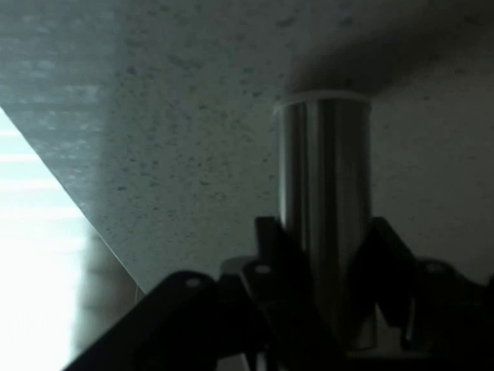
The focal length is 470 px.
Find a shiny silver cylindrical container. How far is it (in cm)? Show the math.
Position in the image: (323, 117)
Endpoints: (279, 215), (371, 214)
Span in the image = sqrt((371 - 279)^2 + (215 - 214)^2) = 92 px
Physical span: about 3.0 cm
Distance = focal length * physical span / span in the image = 470 * 3.0 / 92 = 15.3 cm
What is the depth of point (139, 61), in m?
0.149
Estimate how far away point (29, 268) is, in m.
0.695
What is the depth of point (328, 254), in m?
0.146
